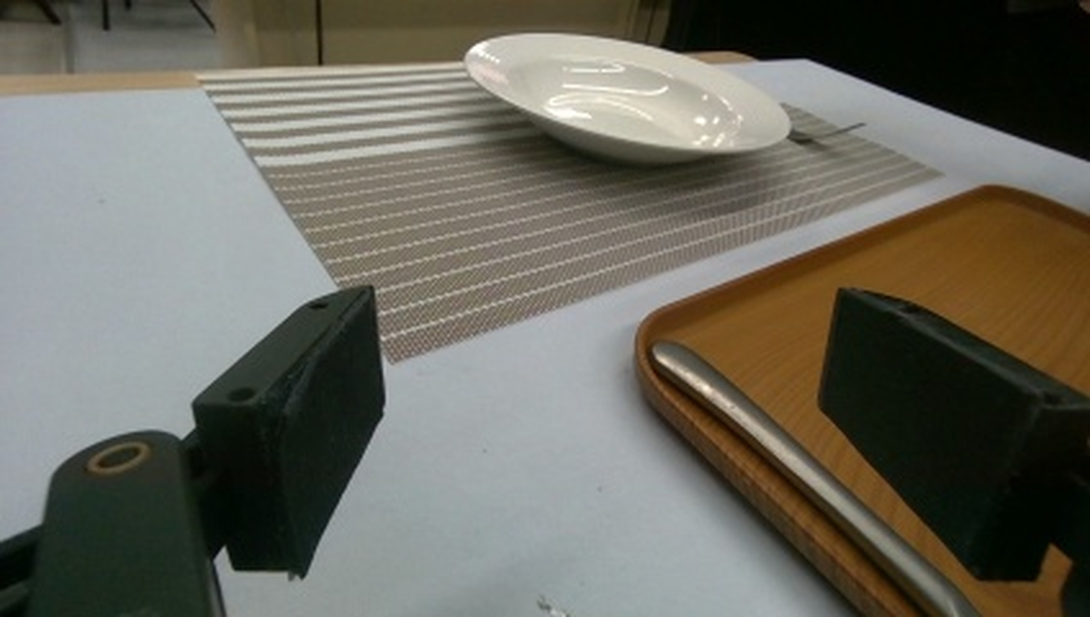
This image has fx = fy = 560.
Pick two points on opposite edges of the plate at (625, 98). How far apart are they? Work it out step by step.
True size ~ 19.6 cm
Edge pixels: (468, 70), (786, 134)
Size in pixels = sqrt((786 - 468)**2 + (134 - 70)**2) = 324 px
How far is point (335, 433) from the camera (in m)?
0.077
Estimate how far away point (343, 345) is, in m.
0.080
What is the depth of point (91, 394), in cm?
16.2
